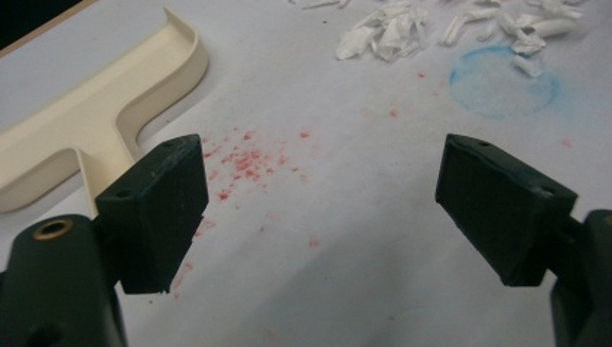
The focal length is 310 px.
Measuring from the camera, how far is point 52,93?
0.831 ft

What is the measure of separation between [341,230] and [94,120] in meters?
0.192

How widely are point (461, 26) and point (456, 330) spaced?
0.156 metres

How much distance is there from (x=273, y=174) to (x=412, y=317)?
3.36 inches

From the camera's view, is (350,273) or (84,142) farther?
(84,142)

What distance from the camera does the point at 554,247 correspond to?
68 millimetres

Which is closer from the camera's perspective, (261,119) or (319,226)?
(319,226)

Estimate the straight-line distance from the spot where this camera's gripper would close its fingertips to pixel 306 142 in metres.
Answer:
0.052

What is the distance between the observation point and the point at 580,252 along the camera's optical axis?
61mm

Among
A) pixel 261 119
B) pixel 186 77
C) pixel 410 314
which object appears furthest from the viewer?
pixel 186 77

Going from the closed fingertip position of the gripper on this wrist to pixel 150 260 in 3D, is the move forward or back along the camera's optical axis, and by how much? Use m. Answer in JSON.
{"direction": "back", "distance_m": 0.036}

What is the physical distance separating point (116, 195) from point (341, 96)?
127 millimetres

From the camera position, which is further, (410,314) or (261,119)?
(261,119)

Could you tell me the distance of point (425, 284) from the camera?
0.111 metres

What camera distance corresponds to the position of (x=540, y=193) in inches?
2.59

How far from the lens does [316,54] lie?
0.194 meters

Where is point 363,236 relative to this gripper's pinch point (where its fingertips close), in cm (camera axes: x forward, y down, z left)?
(1.8, 3.0, -1.8)

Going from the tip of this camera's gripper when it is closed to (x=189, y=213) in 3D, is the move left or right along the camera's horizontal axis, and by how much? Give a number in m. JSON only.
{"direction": "left", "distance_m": 0.039}

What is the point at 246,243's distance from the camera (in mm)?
137

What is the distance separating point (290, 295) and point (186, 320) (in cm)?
4.4

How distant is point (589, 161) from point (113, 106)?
26.7 cm

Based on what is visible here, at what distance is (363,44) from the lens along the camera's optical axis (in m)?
0.187

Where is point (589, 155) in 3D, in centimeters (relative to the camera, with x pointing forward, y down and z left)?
(12.0, -0.7, -10.9)

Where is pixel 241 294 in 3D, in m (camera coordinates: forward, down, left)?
(0.125, 0.048, 0.026)

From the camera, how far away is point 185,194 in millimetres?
89

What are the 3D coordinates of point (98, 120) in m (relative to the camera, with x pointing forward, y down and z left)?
(0.214, -0.037, 0.143)

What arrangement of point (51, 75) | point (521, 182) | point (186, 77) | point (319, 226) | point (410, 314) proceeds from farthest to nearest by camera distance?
point (51, 75), point (186, 77), point (319, 226), point (410, 314), point (521, 182)
